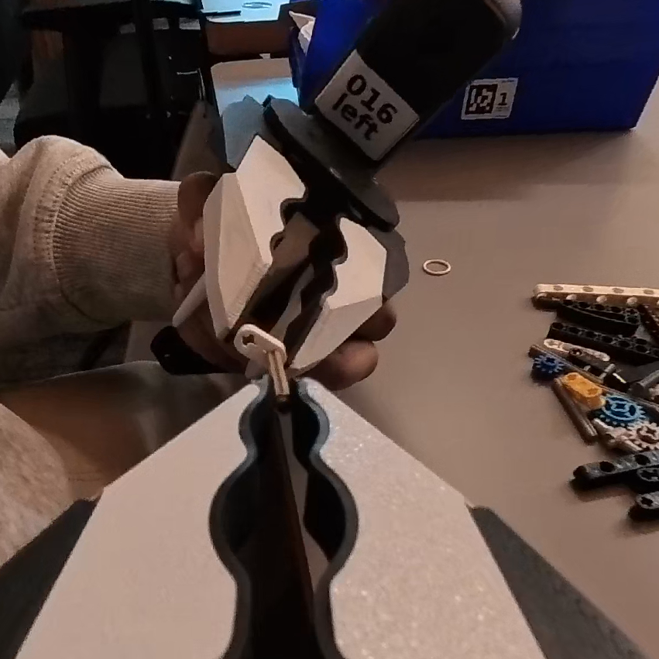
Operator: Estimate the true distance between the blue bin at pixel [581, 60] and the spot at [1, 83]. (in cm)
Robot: 93.3 cm
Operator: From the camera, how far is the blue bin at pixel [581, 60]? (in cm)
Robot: 53.6 cm
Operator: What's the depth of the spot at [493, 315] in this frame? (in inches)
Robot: 14.1 in
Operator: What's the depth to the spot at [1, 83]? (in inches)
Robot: 42.5 in
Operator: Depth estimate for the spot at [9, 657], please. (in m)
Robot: 0.063 m
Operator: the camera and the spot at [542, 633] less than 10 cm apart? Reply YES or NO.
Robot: YES
